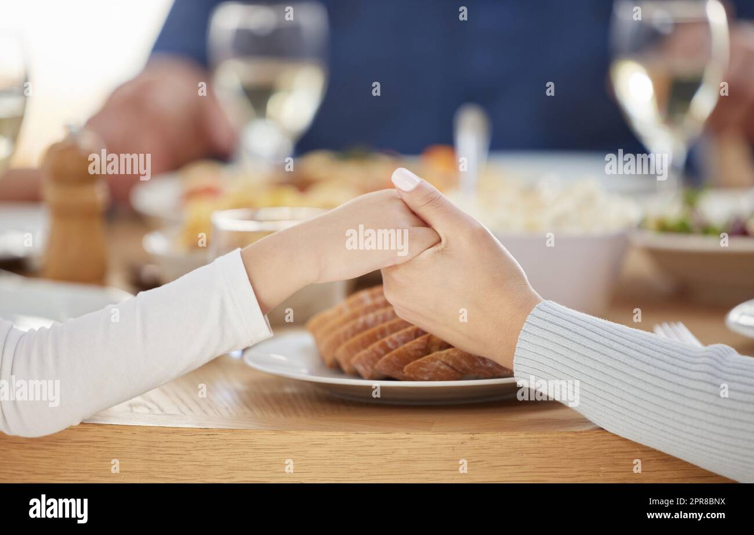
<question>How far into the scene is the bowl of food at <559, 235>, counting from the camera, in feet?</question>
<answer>The bowl of food at <559, 235> sits about 4.0 feet away.</answer>
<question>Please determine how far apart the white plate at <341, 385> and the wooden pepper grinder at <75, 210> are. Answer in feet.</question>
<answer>Best guess: 1.6 feet.</answer>
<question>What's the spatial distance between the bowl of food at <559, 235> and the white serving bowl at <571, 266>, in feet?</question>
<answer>They're about 0.1 feet apart.</answer>
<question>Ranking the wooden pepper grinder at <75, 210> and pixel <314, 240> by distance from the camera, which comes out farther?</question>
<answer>The farther one is the wooden pepper grinder at <75, 210>.</answer>
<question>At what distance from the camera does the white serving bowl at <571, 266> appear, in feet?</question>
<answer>Roughly 4.0 feet.</answer>
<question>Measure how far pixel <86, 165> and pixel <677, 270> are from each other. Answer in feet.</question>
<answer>It comes to 2.0 feet.</answer>
